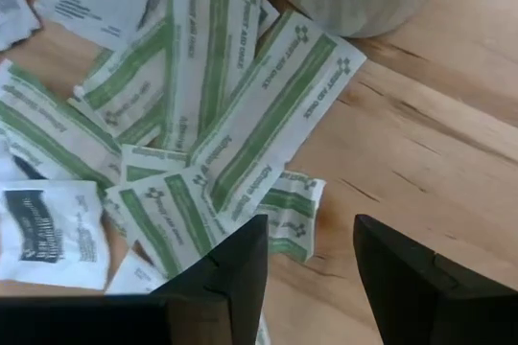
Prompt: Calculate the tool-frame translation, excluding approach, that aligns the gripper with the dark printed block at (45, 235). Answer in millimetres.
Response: Left 123 mm, down 22 mm.

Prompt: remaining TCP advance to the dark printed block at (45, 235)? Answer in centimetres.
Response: 2.7 cm.

